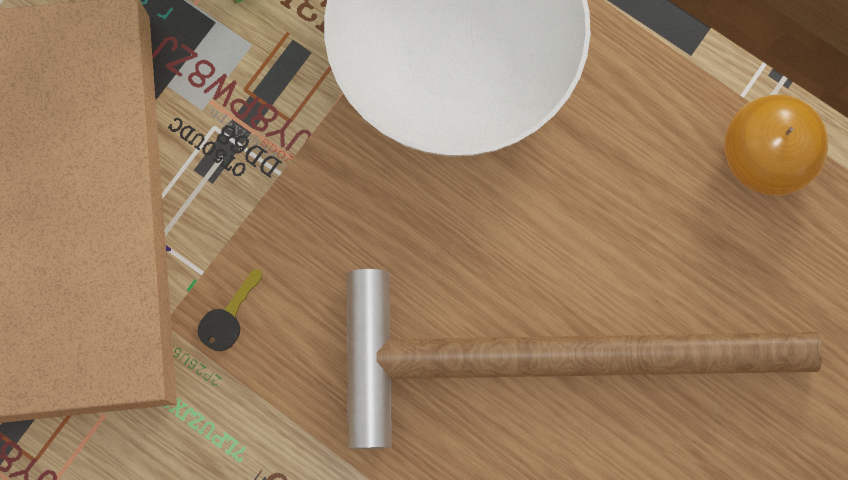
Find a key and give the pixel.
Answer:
(226, 319)

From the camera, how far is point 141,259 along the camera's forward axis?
2.905 feet

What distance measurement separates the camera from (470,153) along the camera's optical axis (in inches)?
34.82

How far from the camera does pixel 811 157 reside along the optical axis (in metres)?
0.886

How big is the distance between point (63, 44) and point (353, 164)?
7.80 inches

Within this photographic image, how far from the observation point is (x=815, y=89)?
1608 mm

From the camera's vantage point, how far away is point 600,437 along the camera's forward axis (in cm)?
90.7

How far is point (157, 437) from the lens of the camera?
2.981ft

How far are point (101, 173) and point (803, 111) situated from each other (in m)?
0.435

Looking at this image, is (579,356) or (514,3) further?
(514,3)

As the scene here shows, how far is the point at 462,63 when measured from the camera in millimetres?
948

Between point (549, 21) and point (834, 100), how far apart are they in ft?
2.513

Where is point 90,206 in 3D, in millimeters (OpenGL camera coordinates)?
(-206, 21, -892)

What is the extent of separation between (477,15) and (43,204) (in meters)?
0.305

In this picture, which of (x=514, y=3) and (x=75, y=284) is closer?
(x=75, y=284)

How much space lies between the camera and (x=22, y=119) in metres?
0.902

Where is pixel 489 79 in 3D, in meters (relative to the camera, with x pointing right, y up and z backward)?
(0.043, 0.105, -0.946)
